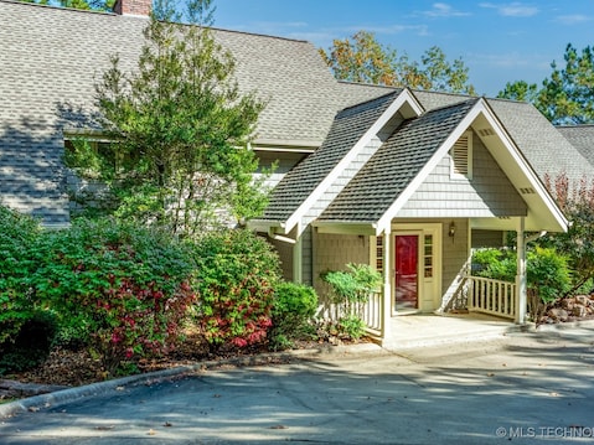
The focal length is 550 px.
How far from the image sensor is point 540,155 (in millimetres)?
19741

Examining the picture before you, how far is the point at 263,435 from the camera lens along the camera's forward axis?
6140 millimetres

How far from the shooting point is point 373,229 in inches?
407

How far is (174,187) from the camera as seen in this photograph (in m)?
11.5

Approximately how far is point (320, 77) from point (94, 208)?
919 cm

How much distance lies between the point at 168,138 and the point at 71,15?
8.65 m

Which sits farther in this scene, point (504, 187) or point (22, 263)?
point (504, 187)

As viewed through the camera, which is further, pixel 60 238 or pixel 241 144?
pixel 241 144

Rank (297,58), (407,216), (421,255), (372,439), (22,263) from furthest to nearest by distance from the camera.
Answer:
(297,58) → (421,255) → (407,216) → (22,263) → (372,439)

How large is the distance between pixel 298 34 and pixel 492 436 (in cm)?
2100

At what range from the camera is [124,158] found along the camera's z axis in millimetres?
11424

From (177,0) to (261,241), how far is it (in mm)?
5716

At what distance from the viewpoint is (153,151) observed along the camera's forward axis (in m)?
11.2

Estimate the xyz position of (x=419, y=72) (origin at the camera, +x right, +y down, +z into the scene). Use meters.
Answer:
(8.71, -10.65, 39.01)

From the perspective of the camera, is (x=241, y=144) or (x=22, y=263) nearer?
(x=22, y=263)

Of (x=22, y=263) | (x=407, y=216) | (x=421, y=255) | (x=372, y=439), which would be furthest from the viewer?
(x=421, y=255)

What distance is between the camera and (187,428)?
638 cm

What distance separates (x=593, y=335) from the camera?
486 inches

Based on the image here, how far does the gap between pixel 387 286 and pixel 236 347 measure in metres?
3.19

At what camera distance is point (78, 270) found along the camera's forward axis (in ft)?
26.7

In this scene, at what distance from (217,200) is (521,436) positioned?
7434 mm

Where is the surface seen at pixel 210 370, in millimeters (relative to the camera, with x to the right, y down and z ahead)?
(-1459, 2477, 9175)

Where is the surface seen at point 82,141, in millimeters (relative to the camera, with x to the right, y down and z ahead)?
(-4332, -1627, 10991)
